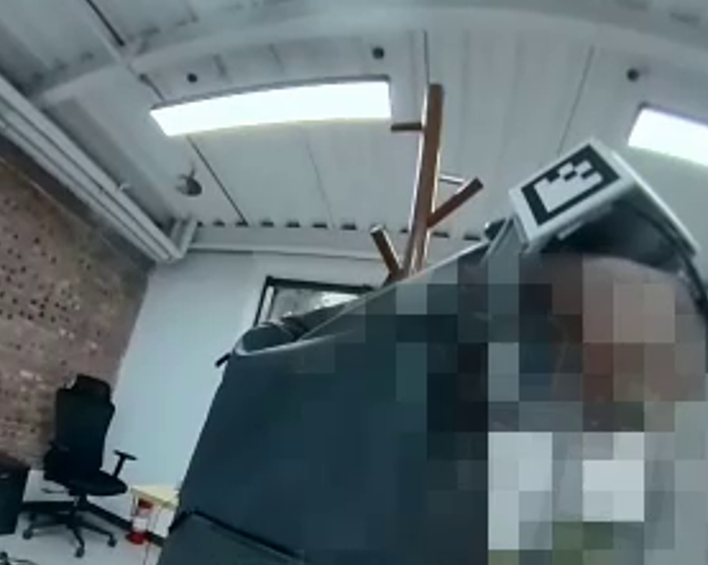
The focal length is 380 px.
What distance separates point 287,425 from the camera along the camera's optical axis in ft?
0.998

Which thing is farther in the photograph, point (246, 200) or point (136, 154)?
point (246, 200)

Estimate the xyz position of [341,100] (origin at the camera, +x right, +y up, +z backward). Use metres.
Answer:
(-0.026, 0.782, -1.704)

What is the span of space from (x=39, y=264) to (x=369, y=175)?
94.23 inches

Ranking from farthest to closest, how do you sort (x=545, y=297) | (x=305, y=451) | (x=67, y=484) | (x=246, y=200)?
(x=246, y=200) > (x=67, y=484) > (x=305, y=451) > (x=545, y=297)

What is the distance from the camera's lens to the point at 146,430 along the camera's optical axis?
274.1 cm

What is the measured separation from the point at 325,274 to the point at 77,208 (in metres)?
2.103

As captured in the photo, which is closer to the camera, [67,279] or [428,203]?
[428,203]

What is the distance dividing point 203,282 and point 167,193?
857mm

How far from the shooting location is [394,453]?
246 millimetres

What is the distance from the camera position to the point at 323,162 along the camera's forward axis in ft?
8.610

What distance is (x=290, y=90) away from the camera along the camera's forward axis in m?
1.676

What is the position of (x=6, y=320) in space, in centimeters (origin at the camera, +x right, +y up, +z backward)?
(-229.3, -12.6, -192.0)

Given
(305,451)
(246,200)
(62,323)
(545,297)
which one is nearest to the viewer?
(545,297)

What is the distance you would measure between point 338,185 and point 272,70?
0.970 metres

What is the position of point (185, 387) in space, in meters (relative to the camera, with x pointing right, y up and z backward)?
(-1.382, -0.845, -2.911)

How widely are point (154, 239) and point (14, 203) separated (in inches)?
45.94

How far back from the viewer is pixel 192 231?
3.416m

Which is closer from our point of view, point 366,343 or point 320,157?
point 366,343

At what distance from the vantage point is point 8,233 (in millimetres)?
1959

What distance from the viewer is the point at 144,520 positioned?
222.0 centimetres

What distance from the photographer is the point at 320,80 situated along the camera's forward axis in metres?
1.659

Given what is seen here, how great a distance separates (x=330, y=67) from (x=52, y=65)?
1.674 metres
